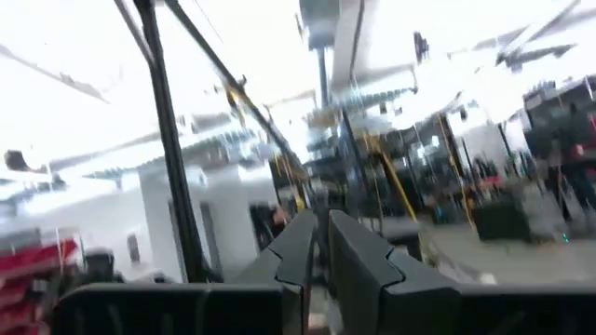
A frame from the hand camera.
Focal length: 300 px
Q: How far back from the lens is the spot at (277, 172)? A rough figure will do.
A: Around 518 centimetres.
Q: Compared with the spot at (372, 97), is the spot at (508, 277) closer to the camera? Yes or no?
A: Yes.
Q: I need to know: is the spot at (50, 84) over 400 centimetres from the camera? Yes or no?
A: No.
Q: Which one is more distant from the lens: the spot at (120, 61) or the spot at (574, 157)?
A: The spot at (574, 157).
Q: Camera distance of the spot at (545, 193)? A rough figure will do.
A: Around 408 centimetres.
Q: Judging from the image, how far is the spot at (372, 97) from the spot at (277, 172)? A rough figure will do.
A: Around 197 centimetres.
